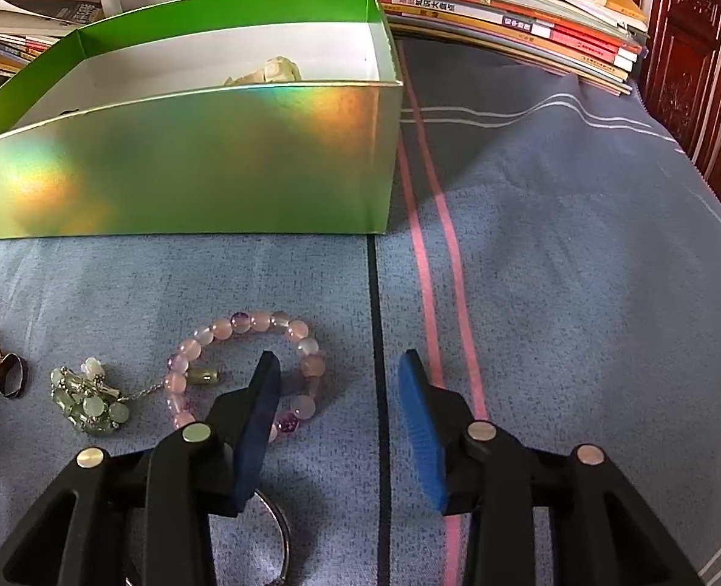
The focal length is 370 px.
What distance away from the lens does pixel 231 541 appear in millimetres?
96

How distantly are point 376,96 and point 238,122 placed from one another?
1.86 inches

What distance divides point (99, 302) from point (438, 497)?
0.158 m

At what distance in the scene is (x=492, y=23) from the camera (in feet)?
0.897

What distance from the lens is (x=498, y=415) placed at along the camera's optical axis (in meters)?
0.124

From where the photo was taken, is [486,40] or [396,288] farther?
[486,40]

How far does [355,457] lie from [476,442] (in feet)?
0.171

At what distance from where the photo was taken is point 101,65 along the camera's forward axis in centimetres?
23.8

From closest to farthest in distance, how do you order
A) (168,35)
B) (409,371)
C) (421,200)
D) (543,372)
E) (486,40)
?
(409,371)
(543,372)
(421,200)
(168,35)
(486,40)

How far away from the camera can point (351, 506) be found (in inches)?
4.18

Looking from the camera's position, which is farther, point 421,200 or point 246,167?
point 421,200

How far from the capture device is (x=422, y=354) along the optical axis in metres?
0.137

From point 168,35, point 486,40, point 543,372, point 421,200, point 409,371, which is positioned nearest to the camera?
point 409,371

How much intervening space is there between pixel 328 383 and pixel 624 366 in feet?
0.421

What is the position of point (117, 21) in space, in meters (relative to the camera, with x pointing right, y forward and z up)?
(-0.209, 0.207, 0.232)

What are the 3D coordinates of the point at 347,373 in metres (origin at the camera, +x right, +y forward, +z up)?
(-0.005, 0.132, -0.029)

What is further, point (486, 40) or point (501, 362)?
point (486, 40)

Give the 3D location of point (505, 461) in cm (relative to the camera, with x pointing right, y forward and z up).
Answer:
(3.1, 7.0, -3.6)

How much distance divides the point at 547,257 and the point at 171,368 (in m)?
0.170

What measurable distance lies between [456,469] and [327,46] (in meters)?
0.305

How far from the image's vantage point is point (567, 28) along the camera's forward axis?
0.823ft

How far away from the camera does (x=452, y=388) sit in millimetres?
130

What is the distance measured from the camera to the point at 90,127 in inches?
4.12
